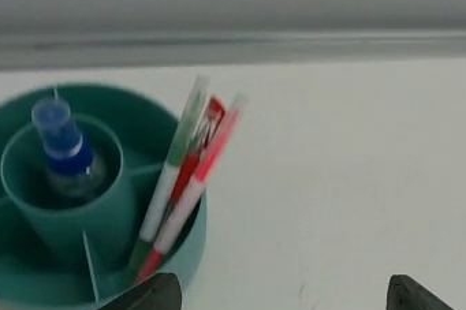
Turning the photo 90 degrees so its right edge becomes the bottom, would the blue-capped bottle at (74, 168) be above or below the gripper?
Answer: Above.
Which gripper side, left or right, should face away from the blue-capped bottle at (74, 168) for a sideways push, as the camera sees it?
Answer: Right.
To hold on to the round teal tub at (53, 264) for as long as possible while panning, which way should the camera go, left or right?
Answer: Left.
